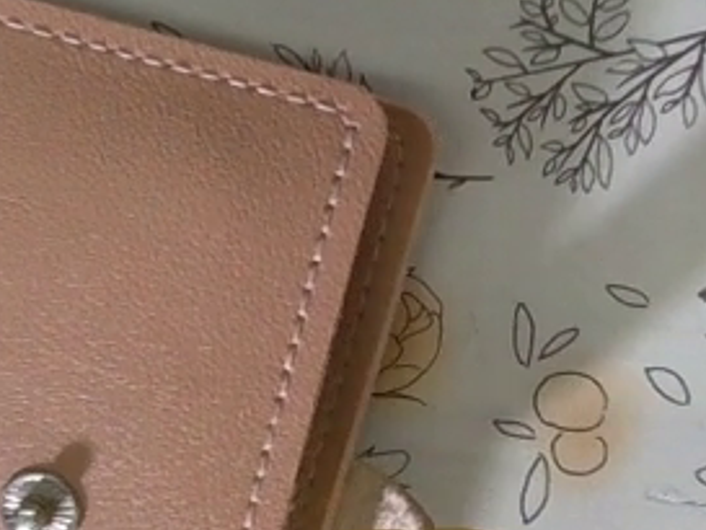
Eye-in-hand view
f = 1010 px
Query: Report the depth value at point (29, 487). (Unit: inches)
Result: roughly 4.3 in
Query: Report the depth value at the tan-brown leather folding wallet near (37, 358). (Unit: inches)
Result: roughly 4.2 in
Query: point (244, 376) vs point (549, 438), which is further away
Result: point (549, 438)
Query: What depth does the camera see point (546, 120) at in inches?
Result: roughly 4.7 in
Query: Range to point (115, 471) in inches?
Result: roughly 4.2 in
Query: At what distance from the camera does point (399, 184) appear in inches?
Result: roughly 4.7 in
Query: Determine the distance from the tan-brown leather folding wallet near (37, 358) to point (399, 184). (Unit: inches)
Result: roughly 1.7 in
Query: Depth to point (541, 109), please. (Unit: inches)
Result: roughly 4.7 in
